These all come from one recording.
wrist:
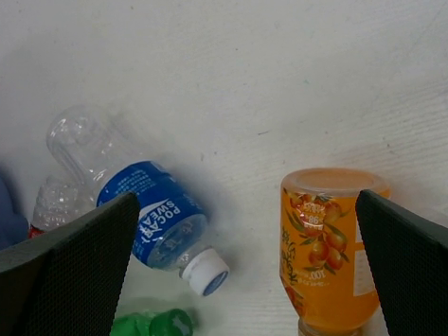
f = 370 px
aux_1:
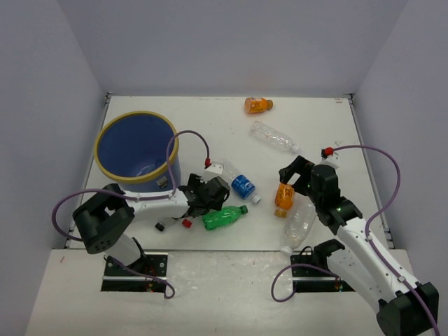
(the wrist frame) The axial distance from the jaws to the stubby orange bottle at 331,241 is 0.5 centimeters.
